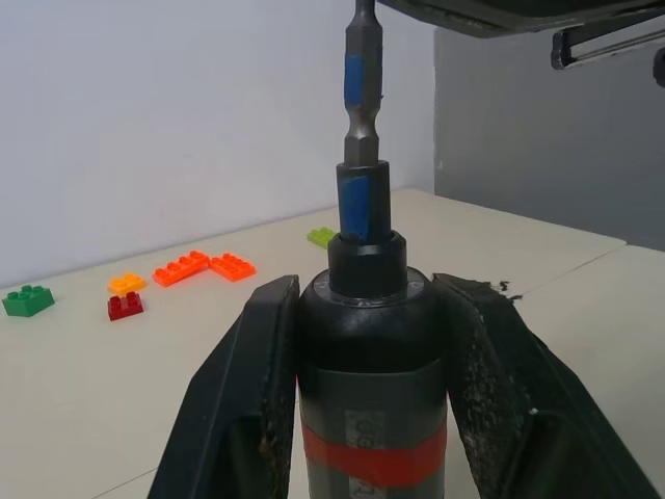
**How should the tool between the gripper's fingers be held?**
Firmly by its body, keeping the bit clear.

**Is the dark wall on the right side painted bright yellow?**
No, the wall on the right is grey.

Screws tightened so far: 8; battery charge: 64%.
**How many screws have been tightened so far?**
So far, 8 screws have been tightened.

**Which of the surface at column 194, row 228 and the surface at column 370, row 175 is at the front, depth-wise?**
the surface at column 370, row 175

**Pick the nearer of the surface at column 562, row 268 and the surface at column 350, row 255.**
the surface at column 350, row 255

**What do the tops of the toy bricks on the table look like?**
They are covered in raised round studs.

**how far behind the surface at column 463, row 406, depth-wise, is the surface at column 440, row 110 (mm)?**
714 mm

